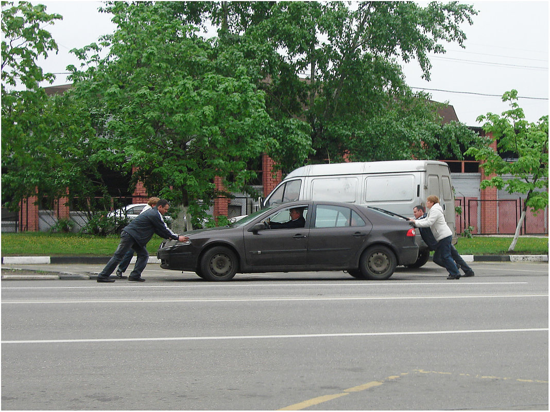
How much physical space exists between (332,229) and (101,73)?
12072mm

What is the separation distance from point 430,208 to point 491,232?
869 inches

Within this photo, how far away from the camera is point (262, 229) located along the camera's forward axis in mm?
13281

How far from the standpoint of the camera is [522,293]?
1140cm

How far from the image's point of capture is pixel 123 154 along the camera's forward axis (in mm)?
20688

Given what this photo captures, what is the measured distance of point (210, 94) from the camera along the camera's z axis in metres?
19.5

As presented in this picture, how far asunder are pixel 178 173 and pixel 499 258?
30.5 ft

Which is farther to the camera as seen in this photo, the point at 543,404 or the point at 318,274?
the point at 318,274

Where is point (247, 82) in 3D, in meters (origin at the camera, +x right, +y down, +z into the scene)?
(-0.77, -3.52, 20.47)

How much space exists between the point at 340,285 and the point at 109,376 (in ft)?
24.1

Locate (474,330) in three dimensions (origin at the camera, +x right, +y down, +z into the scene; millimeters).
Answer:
(2171, 1356, 7824)

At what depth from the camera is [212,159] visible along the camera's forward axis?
20.6 m

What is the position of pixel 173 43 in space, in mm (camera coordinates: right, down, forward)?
(-3203, -5152, 22766)

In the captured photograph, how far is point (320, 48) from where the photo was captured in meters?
26.2

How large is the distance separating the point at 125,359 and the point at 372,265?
7.91m

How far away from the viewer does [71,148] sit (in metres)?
24.7

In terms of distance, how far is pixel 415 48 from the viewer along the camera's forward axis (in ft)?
85.6

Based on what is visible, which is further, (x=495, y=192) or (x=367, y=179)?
(x=495, y=192)

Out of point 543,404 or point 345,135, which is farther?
point 345,135

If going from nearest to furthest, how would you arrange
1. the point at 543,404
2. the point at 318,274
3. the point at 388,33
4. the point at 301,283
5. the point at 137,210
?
the point at 543,404, the point at 301,283, the point at 318,274, the point at 388,33, the point at 137,210

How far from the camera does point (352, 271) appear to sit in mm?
14250

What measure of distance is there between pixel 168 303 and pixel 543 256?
13893 mm

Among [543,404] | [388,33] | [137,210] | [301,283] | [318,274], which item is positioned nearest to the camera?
[543,404]
